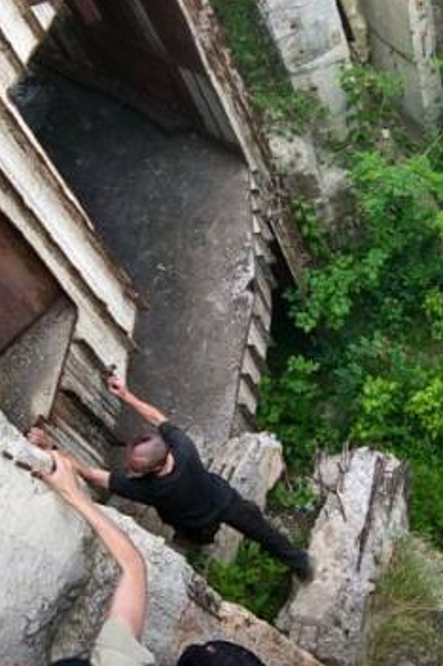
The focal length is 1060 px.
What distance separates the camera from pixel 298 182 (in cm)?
836

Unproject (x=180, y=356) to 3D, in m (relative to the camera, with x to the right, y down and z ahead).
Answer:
(-0.28, 0.16, 7.21)

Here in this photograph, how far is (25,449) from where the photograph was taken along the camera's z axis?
3525 mm

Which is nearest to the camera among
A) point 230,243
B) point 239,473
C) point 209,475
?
point 209,475

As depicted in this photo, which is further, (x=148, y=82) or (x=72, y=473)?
(x=148, y=82)

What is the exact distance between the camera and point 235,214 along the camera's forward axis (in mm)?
7678

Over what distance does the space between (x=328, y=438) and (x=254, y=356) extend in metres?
0.78

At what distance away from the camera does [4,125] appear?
5132 millimetres

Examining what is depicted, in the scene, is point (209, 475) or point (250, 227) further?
point (250, 227)

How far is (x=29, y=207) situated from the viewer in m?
5.17

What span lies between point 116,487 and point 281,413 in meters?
2.94

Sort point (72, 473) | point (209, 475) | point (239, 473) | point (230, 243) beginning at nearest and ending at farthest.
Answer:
point (72, 473) → point (209, 475) → point (239, 473) → point (230, 243)

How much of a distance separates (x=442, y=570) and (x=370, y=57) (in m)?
4.85

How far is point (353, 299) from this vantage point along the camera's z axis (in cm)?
806

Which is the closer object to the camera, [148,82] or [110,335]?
[110,335]

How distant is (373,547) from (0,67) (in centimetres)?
324

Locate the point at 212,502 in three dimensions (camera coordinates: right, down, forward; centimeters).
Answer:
(-4, 84, 519)

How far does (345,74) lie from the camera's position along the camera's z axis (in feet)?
27.4

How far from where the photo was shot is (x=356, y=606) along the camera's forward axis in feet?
18.5

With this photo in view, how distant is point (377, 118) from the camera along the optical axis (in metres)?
8.47

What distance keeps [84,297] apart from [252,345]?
1951 millimetres

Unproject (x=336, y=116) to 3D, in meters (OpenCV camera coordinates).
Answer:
(0.90, -1.70, 8.48)

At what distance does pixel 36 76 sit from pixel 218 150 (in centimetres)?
203
